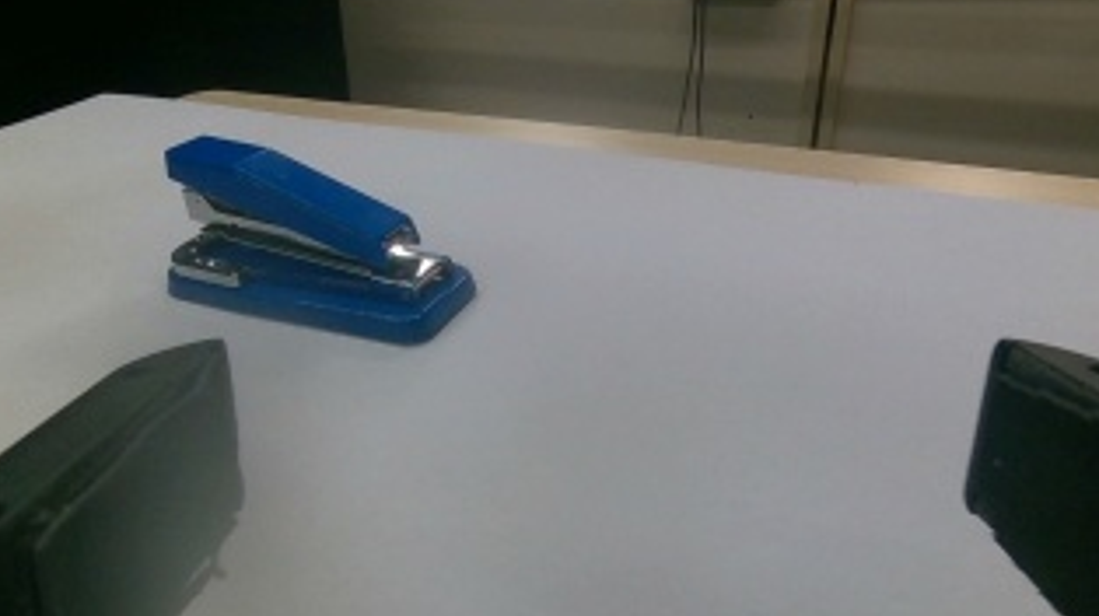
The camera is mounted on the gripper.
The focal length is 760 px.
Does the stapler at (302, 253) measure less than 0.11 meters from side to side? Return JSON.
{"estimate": true}
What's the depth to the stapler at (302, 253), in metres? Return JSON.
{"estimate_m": 0.307}
